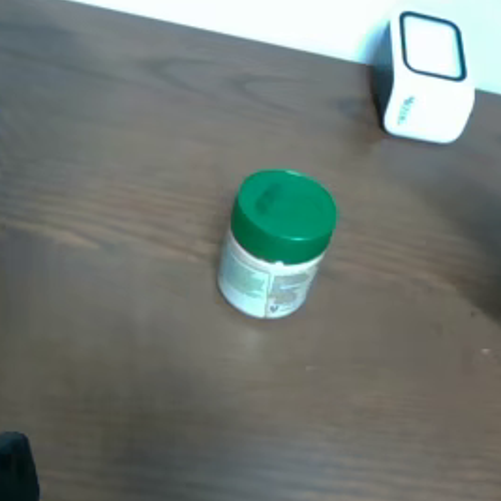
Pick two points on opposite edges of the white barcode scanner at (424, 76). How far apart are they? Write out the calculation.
Actual size ≈ 13.4 cm
Edge pixels: (424, 14), (424, 139)
Size in pixels = 139 - 14 = 125 px
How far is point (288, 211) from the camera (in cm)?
38.4
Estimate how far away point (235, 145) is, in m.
0.550
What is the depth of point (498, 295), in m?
0.511
